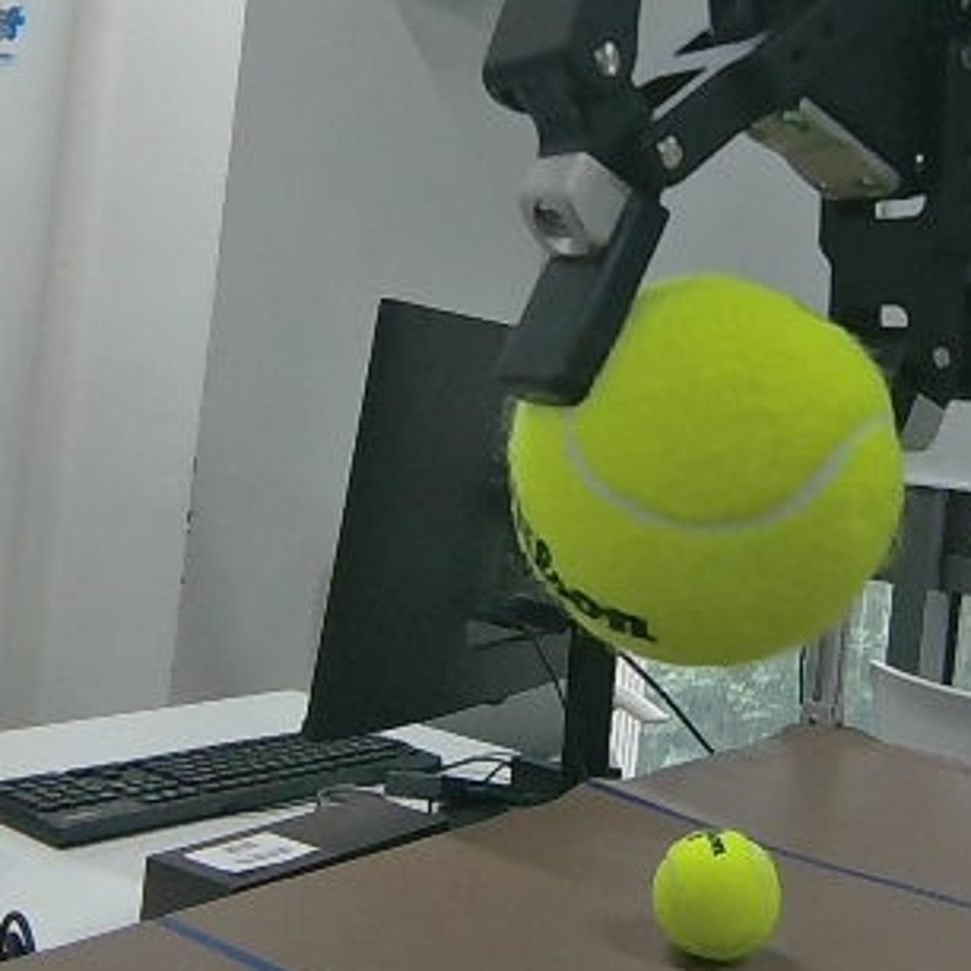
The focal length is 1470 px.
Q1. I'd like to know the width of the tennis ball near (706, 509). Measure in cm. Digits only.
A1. 6.6

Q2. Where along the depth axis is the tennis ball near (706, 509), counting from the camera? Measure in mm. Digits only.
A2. 235

